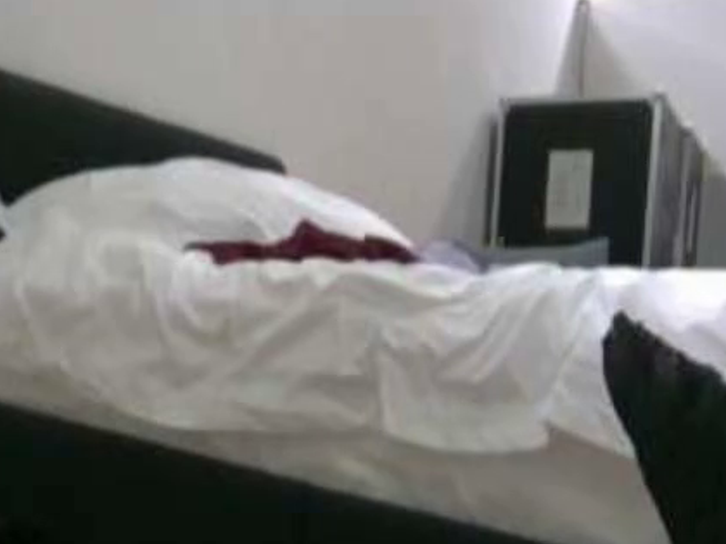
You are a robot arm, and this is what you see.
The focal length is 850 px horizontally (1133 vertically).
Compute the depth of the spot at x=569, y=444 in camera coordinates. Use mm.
around 966 mm
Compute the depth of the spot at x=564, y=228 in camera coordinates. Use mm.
around 4543 mm
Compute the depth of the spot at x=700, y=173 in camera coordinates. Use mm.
around 5351 mm
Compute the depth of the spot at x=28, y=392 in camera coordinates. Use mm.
around 1364 mm
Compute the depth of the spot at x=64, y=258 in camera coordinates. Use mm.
around 1404 mm
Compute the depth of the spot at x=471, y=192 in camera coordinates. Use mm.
around 4584 mm
